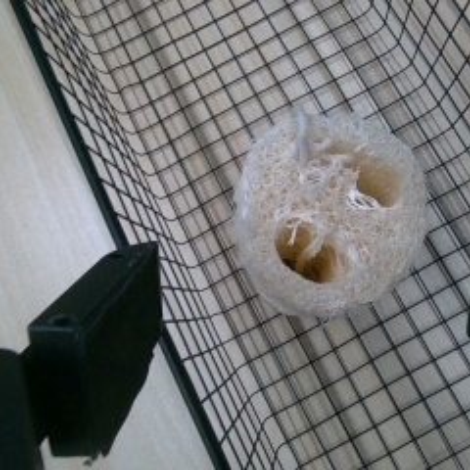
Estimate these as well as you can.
width of the loofah sponge in scene: 5.6 cm
camera-to-loofah sponge distance: 12.8 cm
